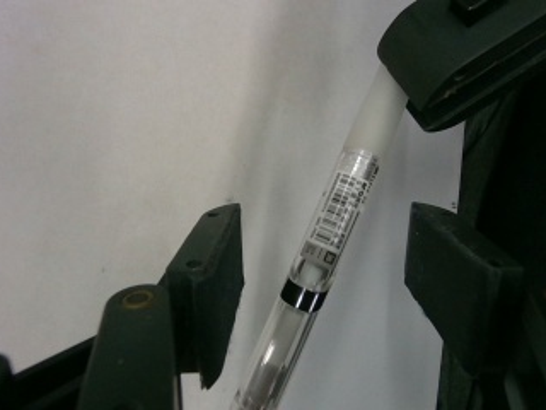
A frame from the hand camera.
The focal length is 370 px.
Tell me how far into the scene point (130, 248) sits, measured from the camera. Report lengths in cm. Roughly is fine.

About 15 cm

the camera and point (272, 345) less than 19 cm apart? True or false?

True

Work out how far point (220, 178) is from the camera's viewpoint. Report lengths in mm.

About 155 mm

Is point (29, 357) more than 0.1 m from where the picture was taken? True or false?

True

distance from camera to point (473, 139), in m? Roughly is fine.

About 0.18 m

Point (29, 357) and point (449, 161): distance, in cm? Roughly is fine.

About 19 cm

